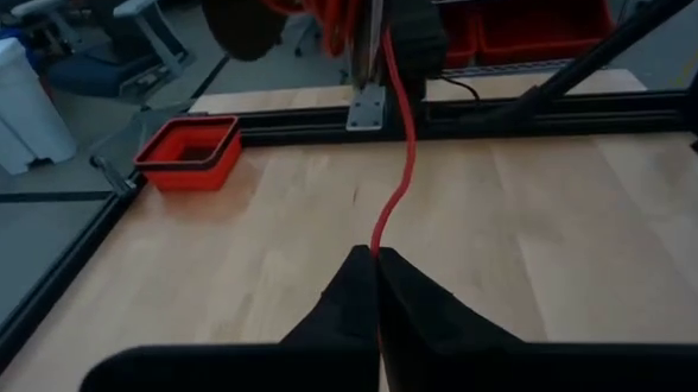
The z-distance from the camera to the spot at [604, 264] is 0.35 m.
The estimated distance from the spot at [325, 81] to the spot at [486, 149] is 2.10 m.
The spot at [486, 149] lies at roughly 0.50 m from the camera.
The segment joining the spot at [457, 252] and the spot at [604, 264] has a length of 0.13 m.
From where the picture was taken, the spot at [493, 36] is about 1.77 m away.
